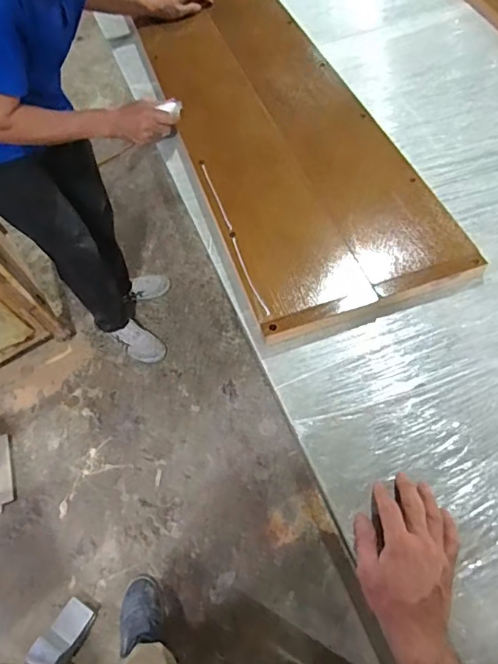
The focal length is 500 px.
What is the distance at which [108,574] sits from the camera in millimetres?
1327

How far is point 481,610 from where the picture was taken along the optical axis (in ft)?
1.779

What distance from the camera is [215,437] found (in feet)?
4.948

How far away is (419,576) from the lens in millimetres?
516

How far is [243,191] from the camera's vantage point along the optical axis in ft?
2.926

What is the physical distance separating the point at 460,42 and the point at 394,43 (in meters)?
0.147

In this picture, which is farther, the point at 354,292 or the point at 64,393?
the point at 64,393

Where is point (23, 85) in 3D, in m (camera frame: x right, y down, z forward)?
(-0.384, -0.419, 0.836)

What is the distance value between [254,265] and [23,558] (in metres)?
1.121

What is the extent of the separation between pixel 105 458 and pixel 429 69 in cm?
132.8

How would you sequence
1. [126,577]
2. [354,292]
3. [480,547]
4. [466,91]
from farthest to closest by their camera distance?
[126,577] → [466,91] → [354,292] → [480,547]

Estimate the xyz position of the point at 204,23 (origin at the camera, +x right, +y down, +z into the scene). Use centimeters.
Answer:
(-10.7, -73.8, 118.4)

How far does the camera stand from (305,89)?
3.381 ft

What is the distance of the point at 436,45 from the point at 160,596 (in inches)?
58.58

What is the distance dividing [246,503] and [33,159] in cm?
105.0

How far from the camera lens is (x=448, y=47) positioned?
3.740ft

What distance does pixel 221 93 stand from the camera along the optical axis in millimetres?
1036

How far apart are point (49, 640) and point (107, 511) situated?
33.1 centimetres

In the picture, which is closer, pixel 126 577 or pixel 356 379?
pixel 356 379

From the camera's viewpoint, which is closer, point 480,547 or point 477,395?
point 480,547

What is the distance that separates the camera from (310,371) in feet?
2.329

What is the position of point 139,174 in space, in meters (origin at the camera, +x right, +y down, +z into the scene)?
(-0.479, -0.692, 2.166)

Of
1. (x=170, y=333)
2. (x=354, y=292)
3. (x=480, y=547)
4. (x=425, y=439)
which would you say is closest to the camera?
(x=480, y=547)
